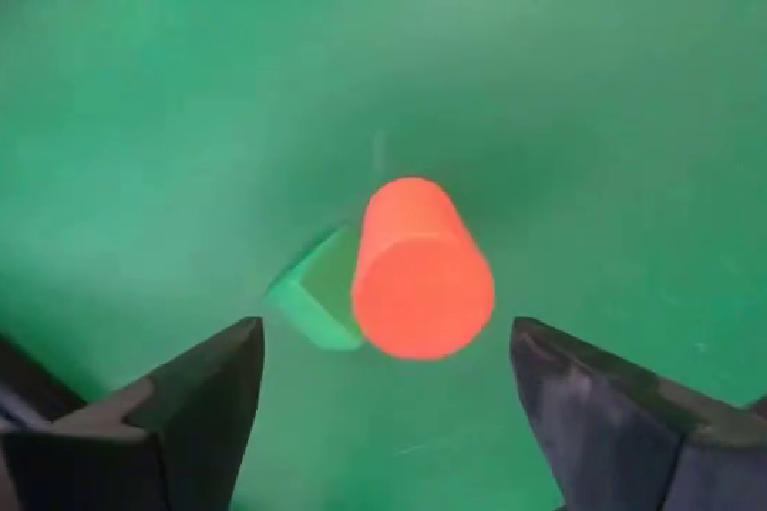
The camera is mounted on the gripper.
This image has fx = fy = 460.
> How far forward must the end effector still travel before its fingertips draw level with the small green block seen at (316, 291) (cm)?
5.4 cm
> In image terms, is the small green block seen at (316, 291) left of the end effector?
yes
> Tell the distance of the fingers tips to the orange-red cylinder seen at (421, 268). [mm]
20 mm
